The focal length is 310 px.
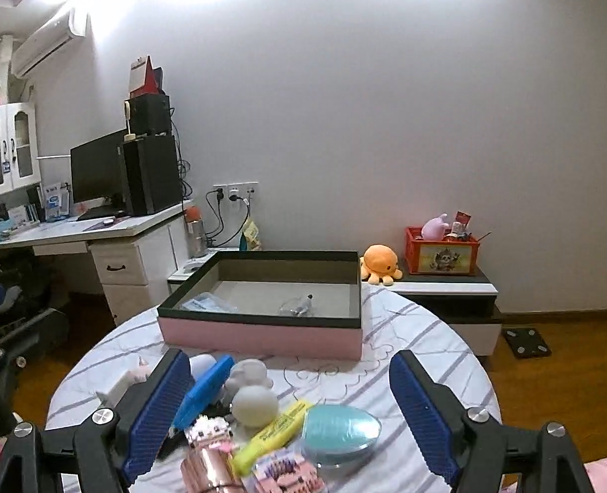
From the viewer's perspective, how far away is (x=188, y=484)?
0.540 feet

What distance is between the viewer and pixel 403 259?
1.43 meters

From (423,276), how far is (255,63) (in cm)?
124.9

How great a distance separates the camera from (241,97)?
1348 mm

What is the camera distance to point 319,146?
137.5 centimetres

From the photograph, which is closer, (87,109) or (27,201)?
(87,109)

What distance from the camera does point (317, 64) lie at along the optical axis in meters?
1.25

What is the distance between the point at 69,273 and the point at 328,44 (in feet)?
8.01

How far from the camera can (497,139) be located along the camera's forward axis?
1.21 metres

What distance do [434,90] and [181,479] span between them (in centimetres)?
154.7

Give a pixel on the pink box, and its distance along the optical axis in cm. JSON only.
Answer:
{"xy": [259, 331], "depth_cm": 35.8}

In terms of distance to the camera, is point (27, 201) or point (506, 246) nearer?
point (506, 246)

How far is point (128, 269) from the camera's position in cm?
112.5

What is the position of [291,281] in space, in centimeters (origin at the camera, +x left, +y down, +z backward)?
(2.1, 6.4, -56.3)

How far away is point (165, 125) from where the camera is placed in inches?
51.72

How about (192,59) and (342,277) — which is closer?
(342,277)

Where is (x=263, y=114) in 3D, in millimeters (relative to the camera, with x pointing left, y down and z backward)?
(183, -632, -1363)

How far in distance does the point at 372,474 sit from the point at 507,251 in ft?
5.13
